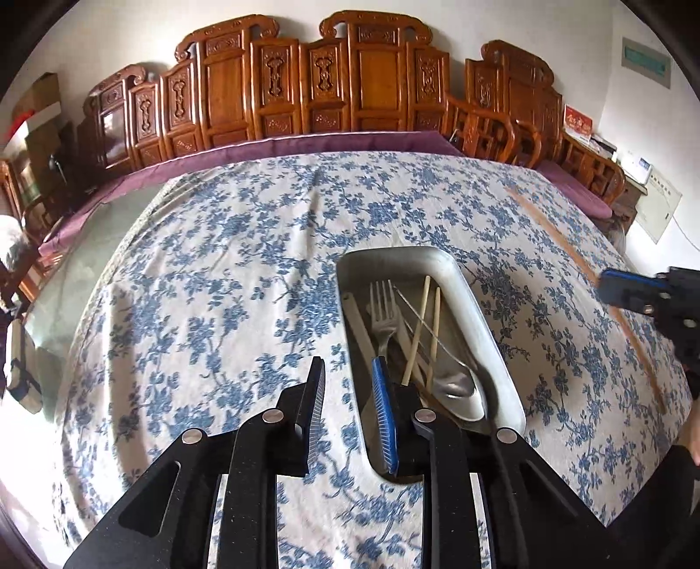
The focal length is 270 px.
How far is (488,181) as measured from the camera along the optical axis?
51.3 centimetres

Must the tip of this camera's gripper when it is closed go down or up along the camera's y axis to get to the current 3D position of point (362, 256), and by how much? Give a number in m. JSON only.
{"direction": "up", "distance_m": 0.076}

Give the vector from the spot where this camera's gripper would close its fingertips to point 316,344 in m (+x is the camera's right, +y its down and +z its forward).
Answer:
(-0.032, 0.010, 0.125)

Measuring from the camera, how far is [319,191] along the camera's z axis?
44.5 centimetres

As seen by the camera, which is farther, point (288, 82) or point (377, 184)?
point (288, 82)

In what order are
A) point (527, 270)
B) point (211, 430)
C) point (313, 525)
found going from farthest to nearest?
point (527, 270) > point (211, 430) > point (313, 525)

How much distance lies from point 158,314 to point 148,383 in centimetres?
9.2

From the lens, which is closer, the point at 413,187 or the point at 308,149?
the point at 413,187

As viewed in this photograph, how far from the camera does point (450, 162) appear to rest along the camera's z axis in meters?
0.569

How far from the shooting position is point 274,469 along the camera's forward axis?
6.4 centimetres

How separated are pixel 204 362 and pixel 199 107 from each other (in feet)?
4.207

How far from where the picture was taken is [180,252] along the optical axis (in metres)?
0.345

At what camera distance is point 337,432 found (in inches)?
7.95

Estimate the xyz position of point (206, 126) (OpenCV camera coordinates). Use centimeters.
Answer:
(-67.2, -80.5, 94.5)

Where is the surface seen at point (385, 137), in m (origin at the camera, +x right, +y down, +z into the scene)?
(0.151, -0.672, 0.979)

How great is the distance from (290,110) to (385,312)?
1143 millimetres

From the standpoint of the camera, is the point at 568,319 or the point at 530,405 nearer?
the point at 530,405

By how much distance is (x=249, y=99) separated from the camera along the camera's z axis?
90.4cm

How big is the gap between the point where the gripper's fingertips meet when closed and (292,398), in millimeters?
44

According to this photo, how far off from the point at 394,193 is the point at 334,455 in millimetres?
413

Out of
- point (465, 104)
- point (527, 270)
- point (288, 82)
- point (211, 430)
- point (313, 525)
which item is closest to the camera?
point (313, 525)

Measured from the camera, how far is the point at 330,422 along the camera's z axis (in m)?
0.207

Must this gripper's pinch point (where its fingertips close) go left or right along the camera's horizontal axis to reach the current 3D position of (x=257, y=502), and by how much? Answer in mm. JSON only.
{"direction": "left", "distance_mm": 20}

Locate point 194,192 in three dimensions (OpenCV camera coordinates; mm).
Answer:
(-325, -222, 467)

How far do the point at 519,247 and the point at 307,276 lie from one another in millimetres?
330

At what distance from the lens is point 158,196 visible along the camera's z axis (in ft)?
1.565

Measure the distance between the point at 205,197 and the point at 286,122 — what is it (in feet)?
2.663
